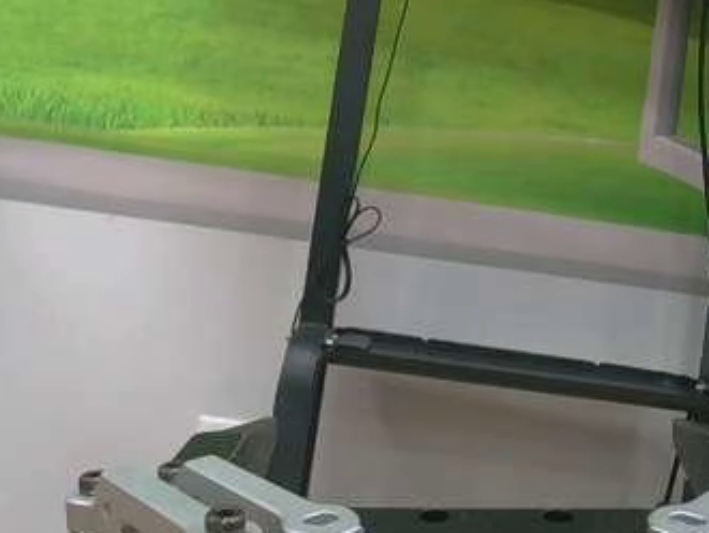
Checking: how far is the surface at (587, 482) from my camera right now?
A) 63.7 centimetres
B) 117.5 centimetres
B) 117.5 centimetres
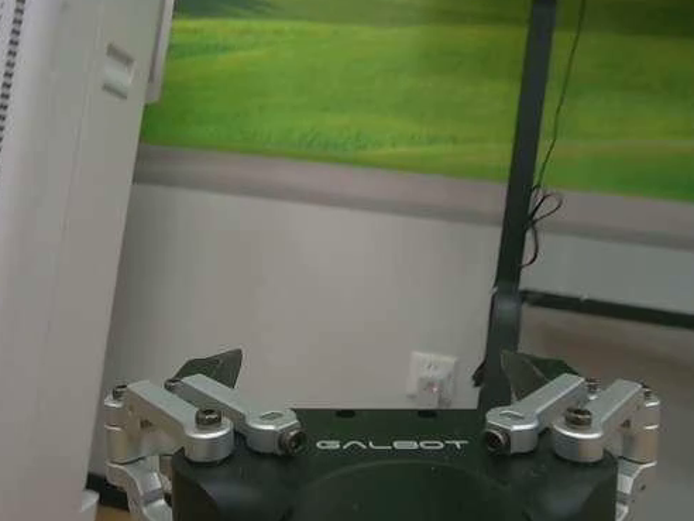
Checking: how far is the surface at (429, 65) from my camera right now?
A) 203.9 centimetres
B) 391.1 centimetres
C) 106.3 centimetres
C) 106.3 centimetres
